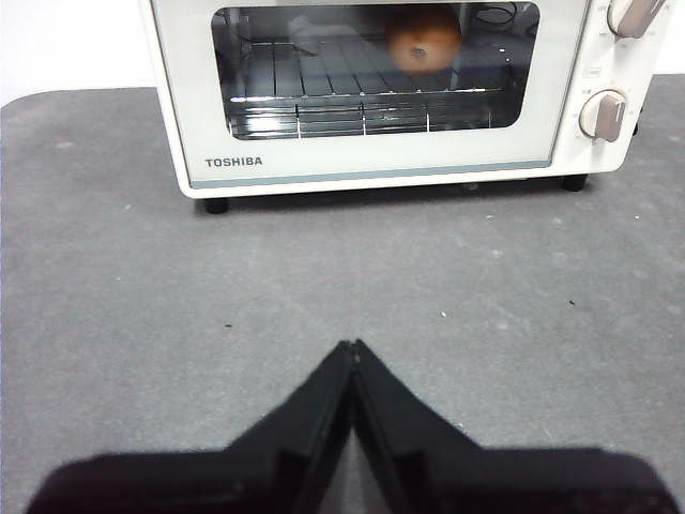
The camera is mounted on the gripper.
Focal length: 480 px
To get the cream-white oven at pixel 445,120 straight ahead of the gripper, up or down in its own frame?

up

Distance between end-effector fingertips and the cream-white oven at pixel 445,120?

29.5 cm

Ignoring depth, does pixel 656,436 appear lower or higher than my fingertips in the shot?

lower

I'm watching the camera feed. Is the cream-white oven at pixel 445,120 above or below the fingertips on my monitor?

above

